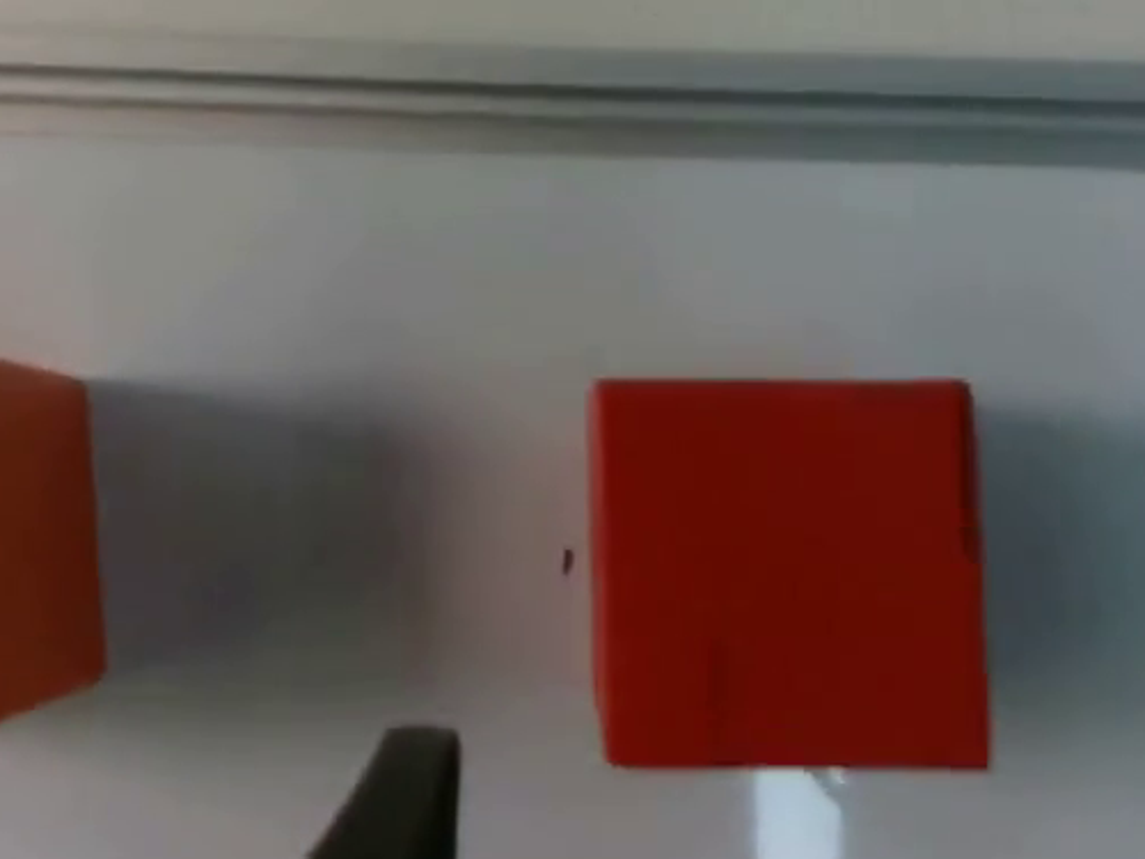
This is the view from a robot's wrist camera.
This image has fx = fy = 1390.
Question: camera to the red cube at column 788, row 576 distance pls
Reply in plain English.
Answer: The camera is separated from the red cube at column 788, row 576 by 18.0 centimetres.

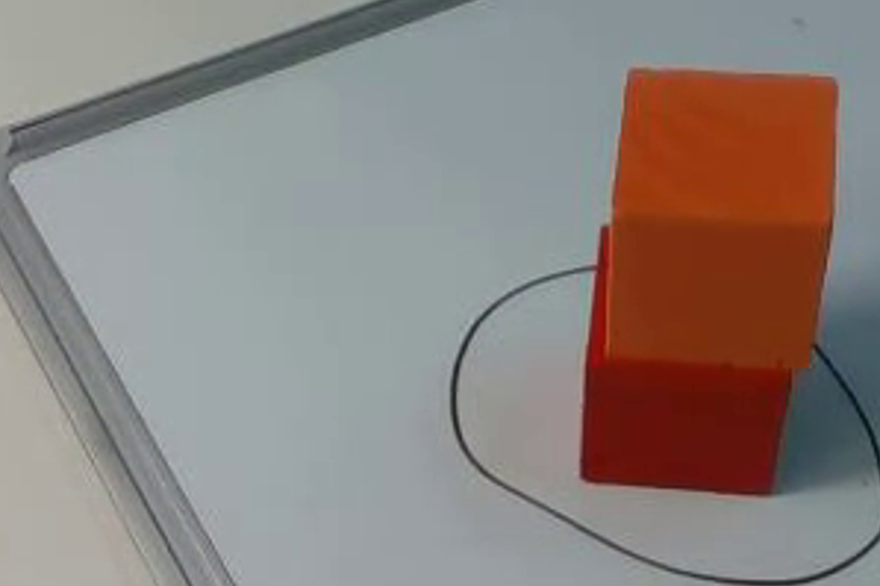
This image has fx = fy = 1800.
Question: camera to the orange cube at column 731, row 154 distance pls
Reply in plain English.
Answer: The camera is separated from the orange cube at column 731, row 154 by 41.2 centimetres.

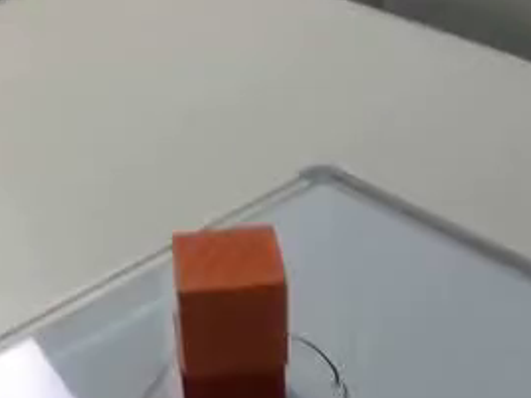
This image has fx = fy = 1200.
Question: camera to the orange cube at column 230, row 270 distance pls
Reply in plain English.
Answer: The camera is separated from the orange cube at column 230, row 270 by 54.7 centimetres.

